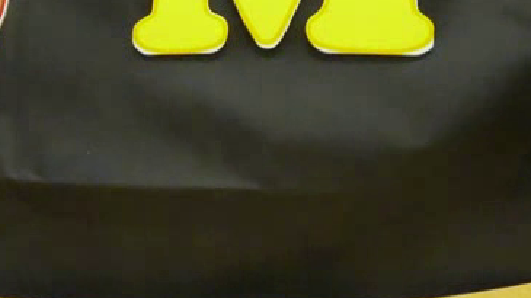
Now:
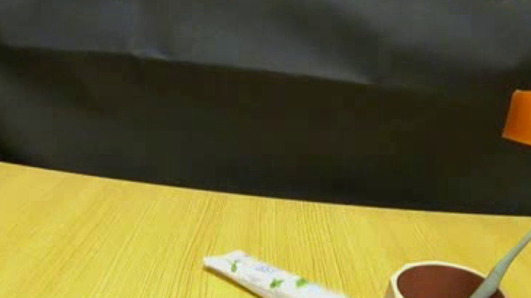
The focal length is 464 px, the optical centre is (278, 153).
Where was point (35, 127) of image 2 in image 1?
out of view
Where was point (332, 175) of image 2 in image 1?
[240, 281]
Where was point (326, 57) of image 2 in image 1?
[207, 160]
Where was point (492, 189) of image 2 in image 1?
[431, 268]
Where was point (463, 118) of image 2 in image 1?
[375, 207]
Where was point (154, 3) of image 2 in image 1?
[22, 118]
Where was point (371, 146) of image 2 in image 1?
[276, 248]
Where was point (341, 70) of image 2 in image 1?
[225, 173]
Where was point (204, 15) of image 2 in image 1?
[72, 127]
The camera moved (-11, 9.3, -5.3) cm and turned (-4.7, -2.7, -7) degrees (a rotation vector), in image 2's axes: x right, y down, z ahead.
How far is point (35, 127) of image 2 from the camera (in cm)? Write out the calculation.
In image 1: out of view, so can't triangulate
Depth ≈ 57.8 cm
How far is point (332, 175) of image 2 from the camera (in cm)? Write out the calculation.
In image 1: (240, 281)
Lens distortion: too large to triangulate
Depth ≈ 60.7 cm
